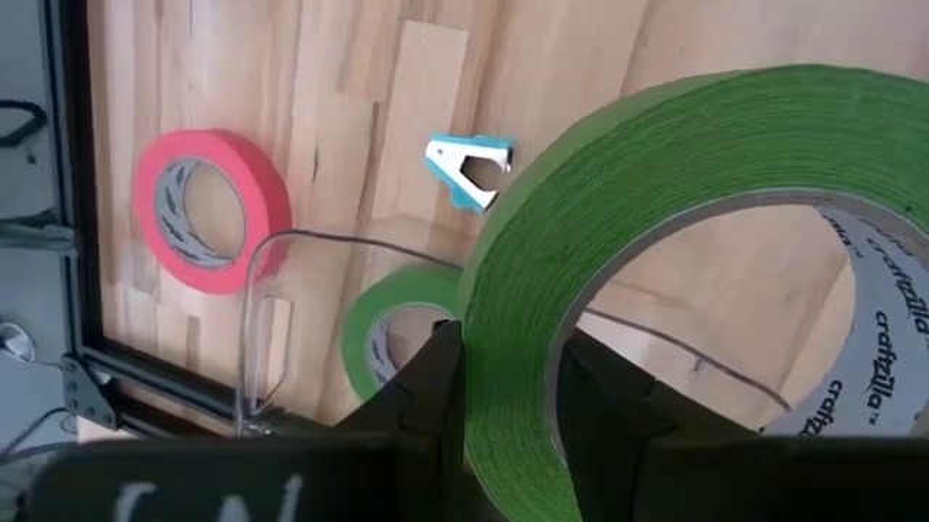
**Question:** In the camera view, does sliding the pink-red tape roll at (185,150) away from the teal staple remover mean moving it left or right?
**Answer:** left

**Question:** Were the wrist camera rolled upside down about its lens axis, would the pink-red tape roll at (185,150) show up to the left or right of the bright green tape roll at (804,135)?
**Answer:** right

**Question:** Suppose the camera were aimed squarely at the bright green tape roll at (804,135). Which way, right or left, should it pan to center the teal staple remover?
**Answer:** left

